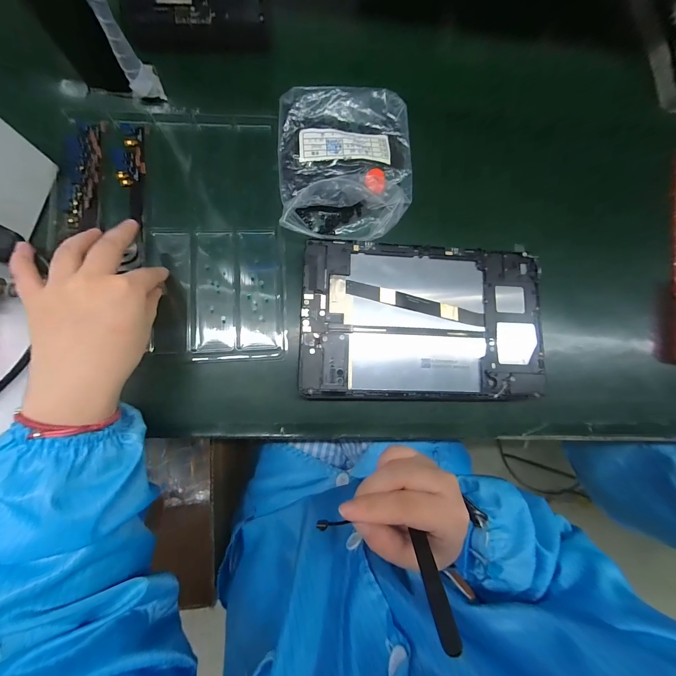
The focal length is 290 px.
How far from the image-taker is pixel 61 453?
0.185 m

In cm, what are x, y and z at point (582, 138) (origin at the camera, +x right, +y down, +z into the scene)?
(34.6, -28.1, 41.3)

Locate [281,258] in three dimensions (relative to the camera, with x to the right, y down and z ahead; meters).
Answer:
(-0.059, -0.083, 0.305)

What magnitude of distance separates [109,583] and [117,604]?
0.053 ft

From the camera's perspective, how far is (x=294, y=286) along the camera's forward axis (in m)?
0.303

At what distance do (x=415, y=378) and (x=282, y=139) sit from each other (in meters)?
0.287

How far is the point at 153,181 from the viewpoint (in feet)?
0.992

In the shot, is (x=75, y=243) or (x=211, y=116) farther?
(x=211, y=116)

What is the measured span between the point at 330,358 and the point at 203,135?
0.280m

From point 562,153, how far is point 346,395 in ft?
1.628

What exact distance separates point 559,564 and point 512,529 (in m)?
0.054

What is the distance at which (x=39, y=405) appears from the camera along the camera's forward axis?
0.613ft

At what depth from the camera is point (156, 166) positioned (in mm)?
305

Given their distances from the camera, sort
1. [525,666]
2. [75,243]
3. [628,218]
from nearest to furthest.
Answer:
1. [525,666]
2. [75,243]
3. [628,218]

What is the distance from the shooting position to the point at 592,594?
0.739 feet

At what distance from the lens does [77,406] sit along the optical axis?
192 millimetres

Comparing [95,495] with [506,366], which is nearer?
[95,495]

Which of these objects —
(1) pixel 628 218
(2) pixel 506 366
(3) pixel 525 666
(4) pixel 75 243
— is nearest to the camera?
(3) pixel 525 666

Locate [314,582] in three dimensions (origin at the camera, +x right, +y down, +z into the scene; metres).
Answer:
(-0.020, 0.215, 0.257)

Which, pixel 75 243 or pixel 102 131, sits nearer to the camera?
pixel 75 243

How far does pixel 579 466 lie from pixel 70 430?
0.916m

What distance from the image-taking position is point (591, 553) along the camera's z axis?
10.42 inches

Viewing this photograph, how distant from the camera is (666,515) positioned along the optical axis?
0.538 meters
